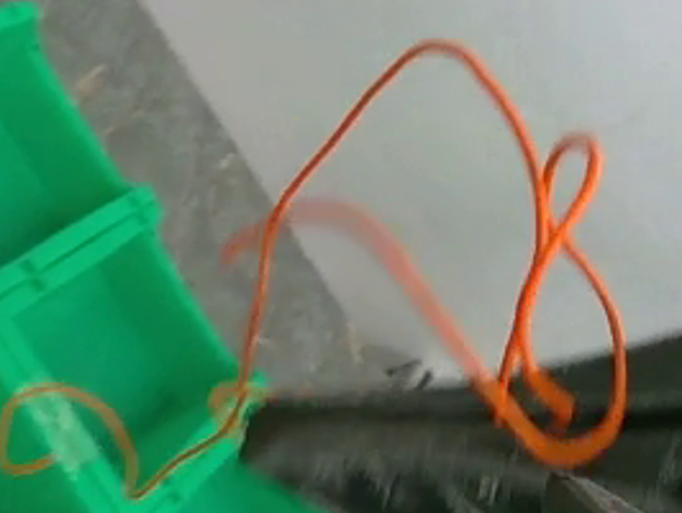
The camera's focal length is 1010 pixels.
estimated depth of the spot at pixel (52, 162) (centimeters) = 58.0
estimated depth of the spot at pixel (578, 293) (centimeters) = 77.3
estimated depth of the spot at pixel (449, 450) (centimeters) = 18.5
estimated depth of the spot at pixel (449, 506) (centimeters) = 19.6
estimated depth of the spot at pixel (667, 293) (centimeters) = 75.2
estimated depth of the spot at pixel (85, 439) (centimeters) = 44.3
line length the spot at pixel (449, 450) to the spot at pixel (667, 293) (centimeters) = 60.7
